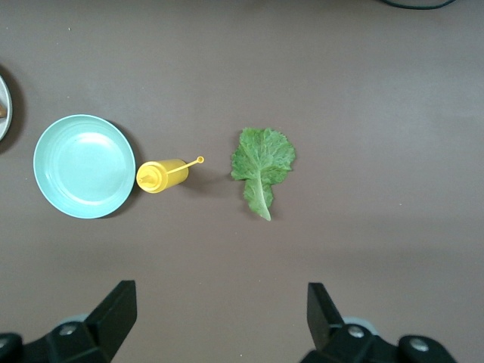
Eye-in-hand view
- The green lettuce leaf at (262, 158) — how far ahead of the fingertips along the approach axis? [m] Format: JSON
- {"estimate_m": 0.389}
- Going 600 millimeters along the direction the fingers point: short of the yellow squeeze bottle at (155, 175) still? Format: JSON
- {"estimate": false}
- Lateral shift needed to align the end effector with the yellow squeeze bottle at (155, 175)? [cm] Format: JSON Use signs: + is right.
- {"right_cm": -11.4}
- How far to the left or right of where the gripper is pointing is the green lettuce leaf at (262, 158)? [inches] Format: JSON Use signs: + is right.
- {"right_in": 2.0}
